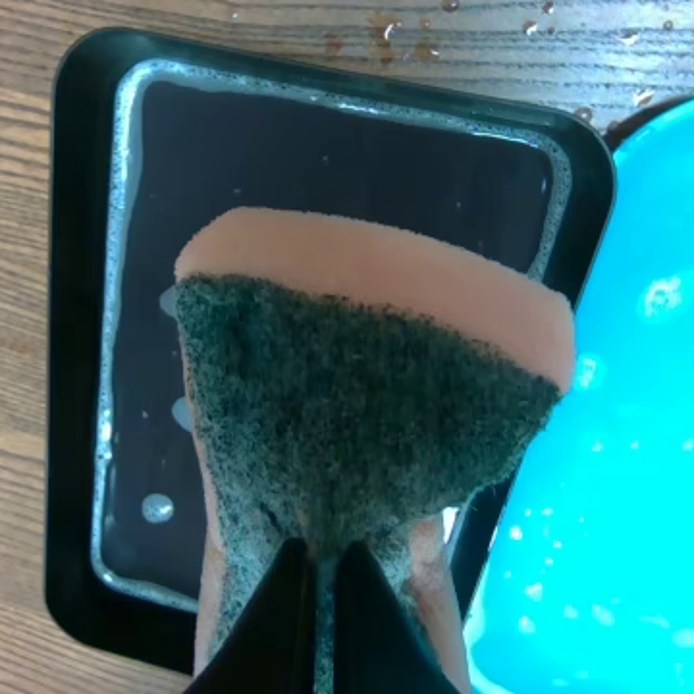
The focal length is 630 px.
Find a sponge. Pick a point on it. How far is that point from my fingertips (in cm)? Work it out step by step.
Where the fingertips would meet: at (319, 570), depth ≈ 9.5 cm
Sponge: at (380, 349), depth ≈ 8.9 cm
Forward = object depth - fingertip depth = 8.9 - 9.5 = -0.6 cm
Right of the fingertips ≈ 0.9 cm
Down from the fingertips ≈ -3.3 cm
Distance = √(forward² + right² + down²) = √((-0.6)² + 0.9² + (-3.3)²) = 3.5 cm
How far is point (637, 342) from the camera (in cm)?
24.1
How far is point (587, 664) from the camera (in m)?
0.297
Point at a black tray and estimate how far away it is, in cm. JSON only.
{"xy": [199, 128], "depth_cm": 23.9}
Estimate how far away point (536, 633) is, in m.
0.296
